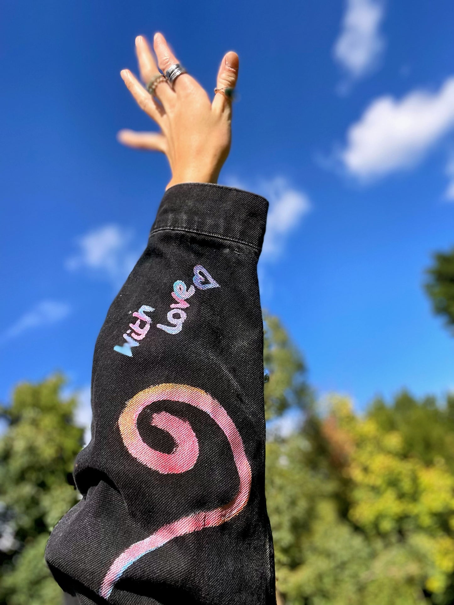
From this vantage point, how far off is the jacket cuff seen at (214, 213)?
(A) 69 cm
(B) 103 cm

(A) 69 cm

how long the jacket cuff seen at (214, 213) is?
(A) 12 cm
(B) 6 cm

(A) 12 cm

